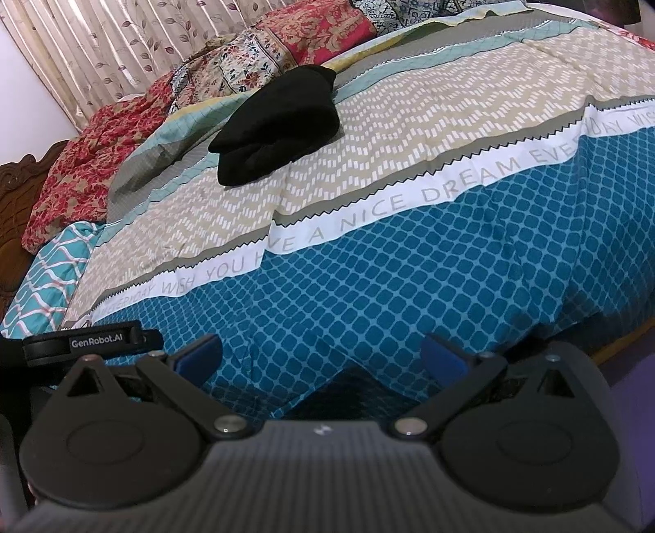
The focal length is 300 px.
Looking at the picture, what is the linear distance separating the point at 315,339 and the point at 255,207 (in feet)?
0.79

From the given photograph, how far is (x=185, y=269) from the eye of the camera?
0.37 metres

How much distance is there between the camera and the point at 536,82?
255 millimetres

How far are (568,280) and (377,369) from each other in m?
0.14

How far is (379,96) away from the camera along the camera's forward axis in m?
0.41

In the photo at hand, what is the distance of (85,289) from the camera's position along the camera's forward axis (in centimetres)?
58.7

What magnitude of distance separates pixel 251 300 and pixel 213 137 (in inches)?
23.73

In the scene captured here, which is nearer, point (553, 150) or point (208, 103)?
point (553, 150)

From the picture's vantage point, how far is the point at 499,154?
22.6 cm

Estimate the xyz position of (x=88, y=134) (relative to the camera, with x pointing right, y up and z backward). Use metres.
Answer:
(-0.998, 0.567, -0.934)

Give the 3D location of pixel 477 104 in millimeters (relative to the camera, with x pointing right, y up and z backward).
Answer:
(183, 191, -288)

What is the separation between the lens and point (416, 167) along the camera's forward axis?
272 millimetres

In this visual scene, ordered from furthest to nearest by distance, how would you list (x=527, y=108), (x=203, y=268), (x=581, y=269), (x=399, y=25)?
(x=399, y=25) > (x=203, y=268) > (x=527, y=108) > (x=581, y=269)

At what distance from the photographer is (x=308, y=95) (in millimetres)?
386

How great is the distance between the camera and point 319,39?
62.4cm

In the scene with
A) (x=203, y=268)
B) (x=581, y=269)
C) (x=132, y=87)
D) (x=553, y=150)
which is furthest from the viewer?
(x=132, y=87)

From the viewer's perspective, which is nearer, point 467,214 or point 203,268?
point 467,214

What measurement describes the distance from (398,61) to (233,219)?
1.397 feet

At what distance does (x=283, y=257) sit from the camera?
287 mm

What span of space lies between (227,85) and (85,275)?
63.6cm

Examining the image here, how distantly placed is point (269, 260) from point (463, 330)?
0.597 feet

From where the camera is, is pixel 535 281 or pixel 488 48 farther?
pixel 488 48

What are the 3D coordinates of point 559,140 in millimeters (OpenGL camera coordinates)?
(221, 118, -202)
